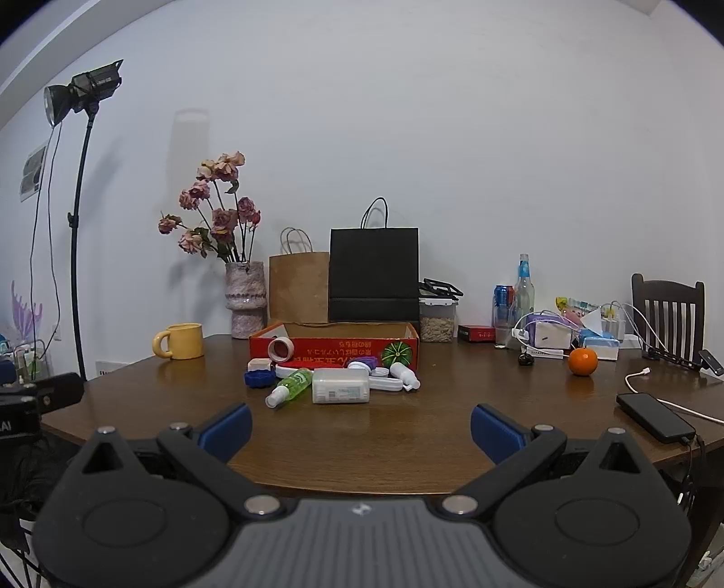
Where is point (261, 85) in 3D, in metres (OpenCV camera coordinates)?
(-0.387, -0.918, 0.997)

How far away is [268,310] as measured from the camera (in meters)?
1.080

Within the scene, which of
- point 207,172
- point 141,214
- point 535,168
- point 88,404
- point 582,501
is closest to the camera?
point 582,501

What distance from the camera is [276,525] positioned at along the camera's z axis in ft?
0.162

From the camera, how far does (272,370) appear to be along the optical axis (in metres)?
0.592

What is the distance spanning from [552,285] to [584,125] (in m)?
0.646

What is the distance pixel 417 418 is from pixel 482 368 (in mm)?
296

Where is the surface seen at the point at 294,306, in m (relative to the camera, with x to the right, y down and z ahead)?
(-0.210, -0.060, 1.025)

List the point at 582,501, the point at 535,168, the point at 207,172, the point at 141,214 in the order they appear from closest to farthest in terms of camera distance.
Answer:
the point at 582,501 → the point at 207,172 → the point at 535,168 → the point at 141,214

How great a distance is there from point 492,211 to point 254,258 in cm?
80.6

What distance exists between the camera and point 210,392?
1.724 ft

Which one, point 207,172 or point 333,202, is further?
point 333,202

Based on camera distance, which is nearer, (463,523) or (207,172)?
(463,523)

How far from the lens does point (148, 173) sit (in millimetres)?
1097

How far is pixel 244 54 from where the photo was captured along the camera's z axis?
97.9 centimetres

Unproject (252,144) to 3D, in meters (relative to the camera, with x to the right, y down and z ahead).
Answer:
(-0.398, -0.655, 1.036)

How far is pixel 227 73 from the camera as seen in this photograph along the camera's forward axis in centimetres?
100.0

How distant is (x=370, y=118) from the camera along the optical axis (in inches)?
38.58

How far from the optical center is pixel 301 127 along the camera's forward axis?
1.010 meters

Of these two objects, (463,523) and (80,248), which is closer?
(463,523)

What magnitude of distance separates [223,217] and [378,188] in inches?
19.23

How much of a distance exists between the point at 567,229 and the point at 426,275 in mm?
527

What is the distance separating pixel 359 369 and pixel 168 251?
1026 millimetres
